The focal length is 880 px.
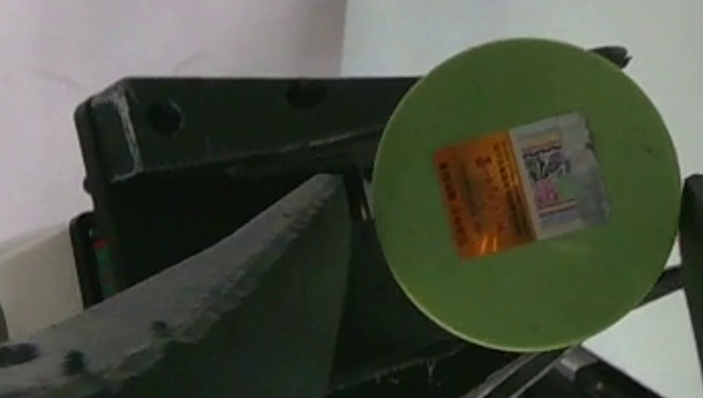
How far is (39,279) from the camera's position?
0.649ft

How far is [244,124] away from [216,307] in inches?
4.40

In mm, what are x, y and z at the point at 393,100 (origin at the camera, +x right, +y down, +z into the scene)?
(11, -24, 212)

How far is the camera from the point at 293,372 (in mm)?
114

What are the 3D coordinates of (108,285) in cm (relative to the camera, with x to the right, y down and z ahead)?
(-4.9, 1.7, 19.9)

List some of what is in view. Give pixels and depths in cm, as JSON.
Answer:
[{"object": "orange-and-white sticker", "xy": [521, 181], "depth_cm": 13.6}]

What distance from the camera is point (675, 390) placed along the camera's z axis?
19.21 inches

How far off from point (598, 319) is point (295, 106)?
102mm

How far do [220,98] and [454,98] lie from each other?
0.078 m

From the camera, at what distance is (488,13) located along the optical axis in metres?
0.589

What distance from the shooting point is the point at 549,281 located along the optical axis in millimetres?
135

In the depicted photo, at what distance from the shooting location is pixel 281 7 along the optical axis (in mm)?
766

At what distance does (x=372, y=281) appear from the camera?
23.5 centimetres

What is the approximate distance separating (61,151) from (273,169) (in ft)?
1.791

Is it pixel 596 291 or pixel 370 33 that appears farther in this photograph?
pixel 370 33

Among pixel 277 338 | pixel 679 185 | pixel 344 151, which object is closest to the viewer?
pixel 277 338

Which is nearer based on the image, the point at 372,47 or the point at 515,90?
the point at 515,90

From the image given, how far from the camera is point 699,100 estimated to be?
17.52 inches
